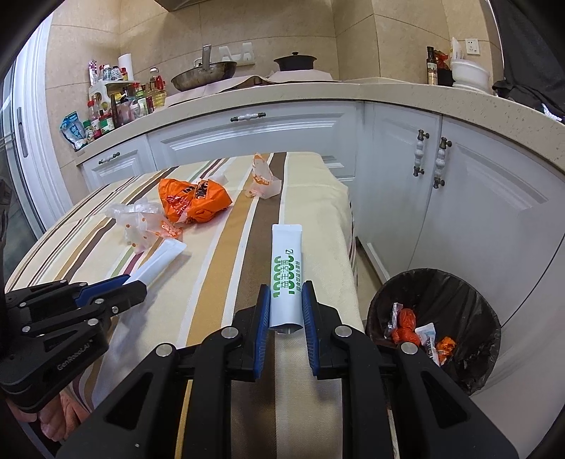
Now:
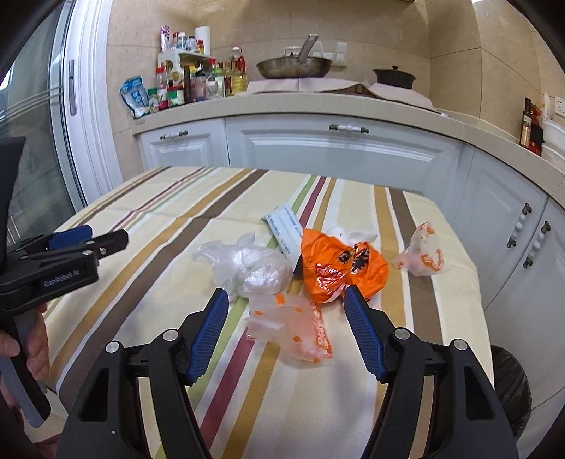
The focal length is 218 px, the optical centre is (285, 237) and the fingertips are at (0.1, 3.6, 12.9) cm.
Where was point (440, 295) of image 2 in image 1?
[285, 205]
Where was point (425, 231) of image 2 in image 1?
[253, 158]
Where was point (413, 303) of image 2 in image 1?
[256, 214]
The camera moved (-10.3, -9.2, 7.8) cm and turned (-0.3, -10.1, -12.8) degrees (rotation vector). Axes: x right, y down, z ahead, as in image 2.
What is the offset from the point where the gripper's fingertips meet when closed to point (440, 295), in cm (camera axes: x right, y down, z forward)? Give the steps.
In image 1: (285, 205)
Lens distortion: too large to triangulate
Depth by eye ~ 17.4 cm
Right of the camera ~ 15.8 cm
Down from the camera ~ 5.9 cm
From the fingertips = (right, down, depth) - fingertips = (15.8, 5.9, 17.4) - (0.1, 3.6, 12.9) = (15.7, 2.3, 4.5) cm
Between the fingers? no
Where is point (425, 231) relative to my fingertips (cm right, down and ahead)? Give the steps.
In image 1: (253, 158)
Lens distortion: too large to triangulate
Depth by eye ~ 17.7 cm
Right of the camera ~ 13.4 cm
Down from the camera ~ -0.6 cm
From the fingertips = (right, down, depth) - fingertips = (13.4, -0.6, 17.7) - (0.1, 3.6, 12.9) = (13.3, -4.2, 4.8) cm
Between the fingers? no
